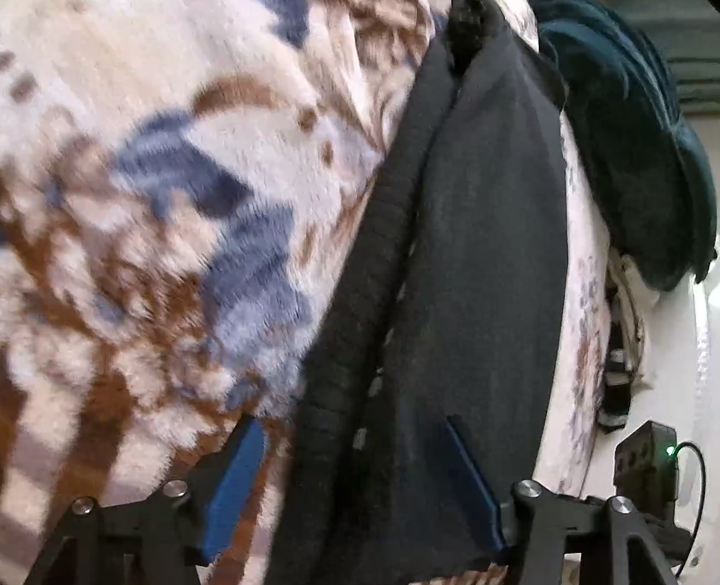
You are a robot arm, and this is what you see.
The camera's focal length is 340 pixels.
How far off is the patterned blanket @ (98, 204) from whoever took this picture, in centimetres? About 8.6 cm.
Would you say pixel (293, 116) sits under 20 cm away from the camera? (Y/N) Y.
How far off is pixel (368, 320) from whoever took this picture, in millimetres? About 148 mm.
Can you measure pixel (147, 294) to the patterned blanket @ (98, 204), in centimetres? About 3.7 cm.
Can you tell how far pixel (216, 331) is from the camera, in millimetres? About 113 mm.
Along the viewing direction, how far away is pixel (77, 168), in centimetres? About 8.0 cm.
